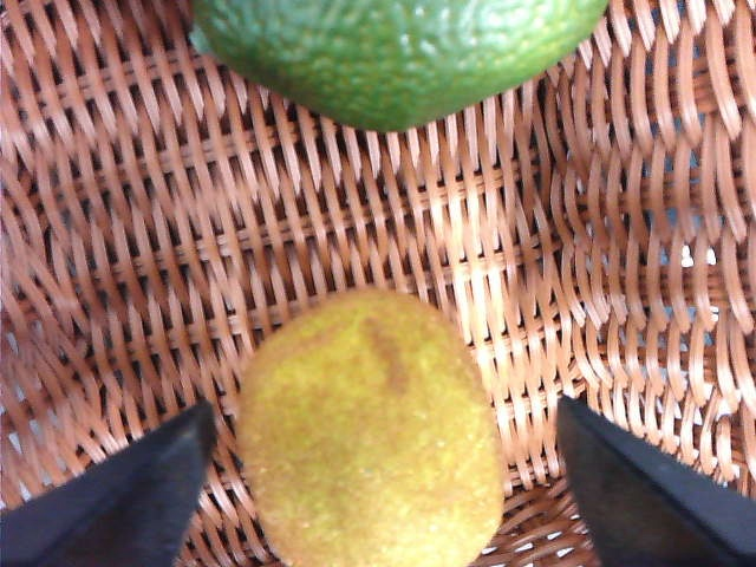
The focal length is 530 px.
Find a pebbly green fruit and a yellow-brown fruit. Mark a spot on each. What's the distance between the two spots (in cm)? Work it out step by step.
Pebbly green fruit: at (396, 53), depth ≈ 9.1 cm
Yellow-brown fruit: at (369, 434), depth ≈ 10.3 cm
Offset across the image ≈ 6.8 cm
Depth offset = 10.3 - 9.1 = 1.2 cm
Total distance = √(offset across the image² + depth offset²) = √(6.8² + 1.2²) = 6.9 cm
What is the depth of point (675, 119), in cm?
10.9
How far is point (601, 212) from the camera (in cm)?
13.2
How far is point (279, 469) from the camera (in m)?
0.105
